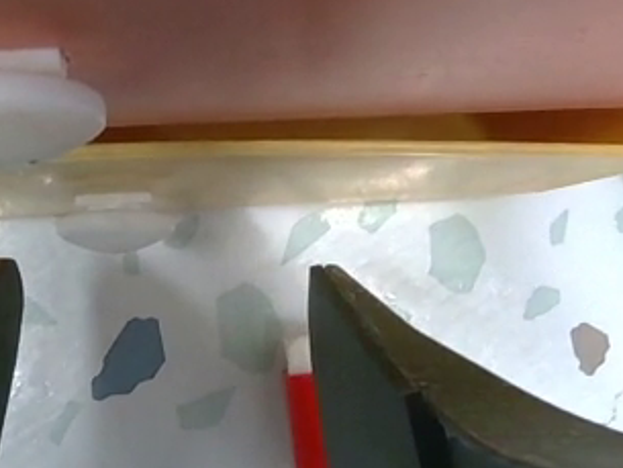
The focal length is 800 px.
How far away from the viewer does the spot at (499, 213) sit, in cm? The spot at (499, 213) sits about 19.2 cm away.
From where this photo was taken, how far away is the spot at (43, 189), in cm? 13.6 cm, roughly.
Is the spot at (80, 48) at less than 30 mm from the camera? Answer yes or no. No
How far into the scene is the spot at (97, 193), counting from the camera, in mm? Roughly 146 mm from the viewpoint.
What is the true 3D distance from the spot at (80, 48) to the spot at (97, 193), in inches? Somewhere around 3.1 in.
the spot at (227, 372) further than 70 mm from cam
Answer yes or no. Yes
